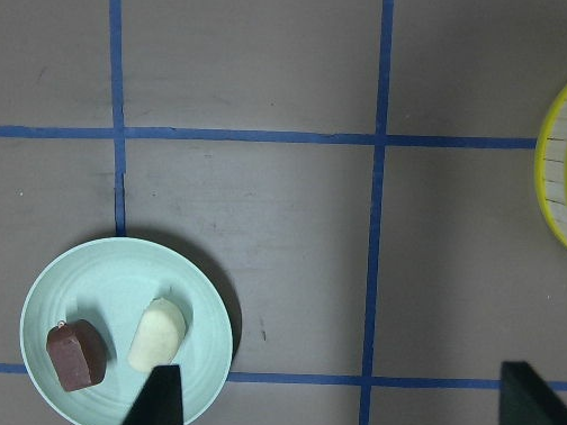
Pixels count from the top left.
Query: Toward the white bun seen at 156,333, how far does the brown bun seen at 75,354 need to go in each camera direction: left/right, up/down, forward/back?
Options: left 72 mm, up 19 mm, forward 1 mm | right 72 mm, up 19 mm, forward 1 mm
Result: right 72 mm, up 19 mm, forward 1 mm
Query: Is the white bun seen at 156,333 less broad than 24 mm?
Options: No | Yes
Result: No
